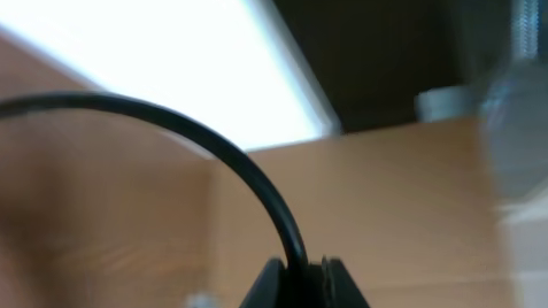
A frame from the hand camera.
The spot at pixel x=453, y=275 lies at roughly 85.4 cm from the camera.
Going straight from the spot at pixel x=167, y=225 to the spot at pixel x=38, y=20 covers 51.9 cm.
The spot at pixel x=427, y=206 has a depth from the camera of 91.6 cm.
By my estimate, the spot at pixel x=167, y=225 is 93.0 cm from the camera.
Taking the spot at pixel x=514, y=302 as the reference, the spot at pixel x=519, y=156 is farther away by 126.4 cm.
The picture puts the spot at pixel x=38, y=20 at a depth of 58.5 cm.
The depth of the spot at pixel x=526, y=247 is 280.4 cm.
